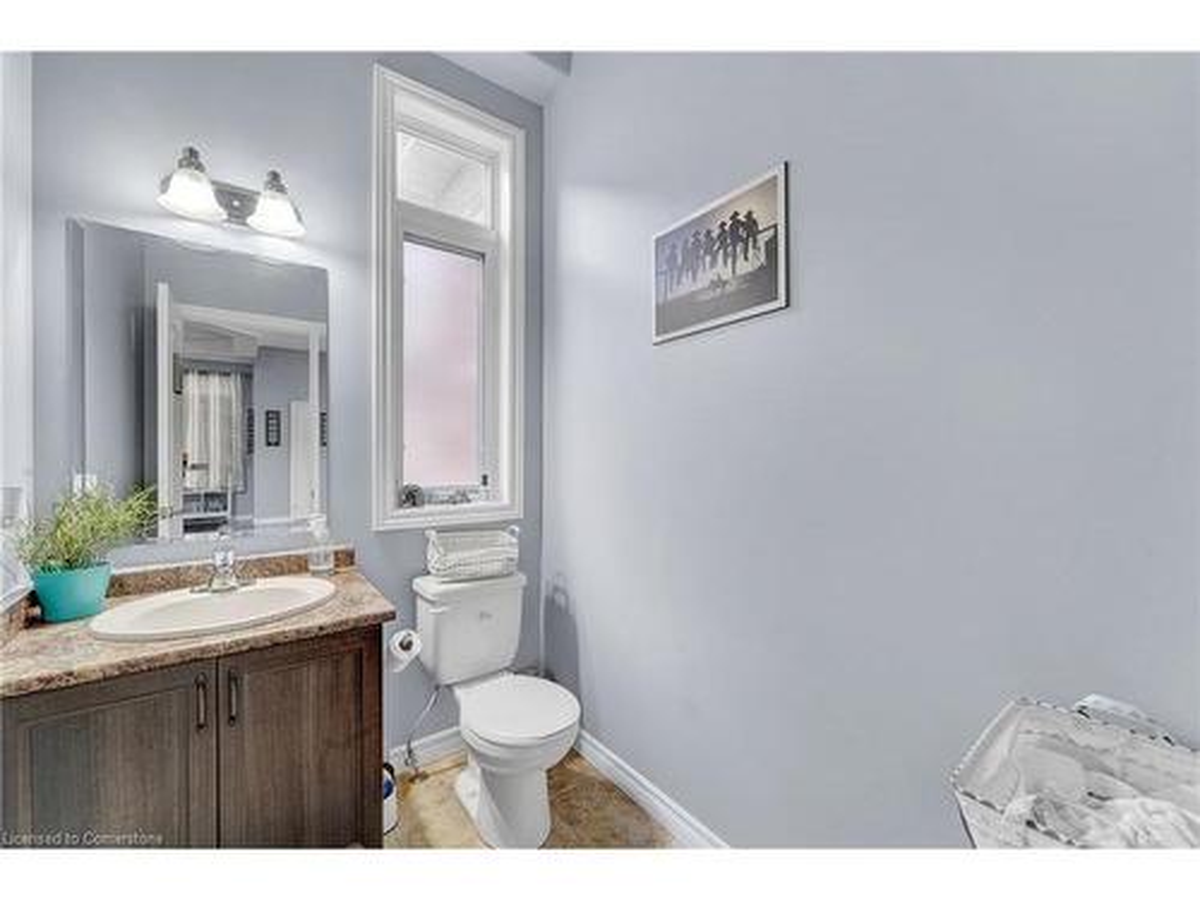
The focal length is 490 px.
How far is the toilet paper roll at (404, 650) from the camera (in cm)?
163.0
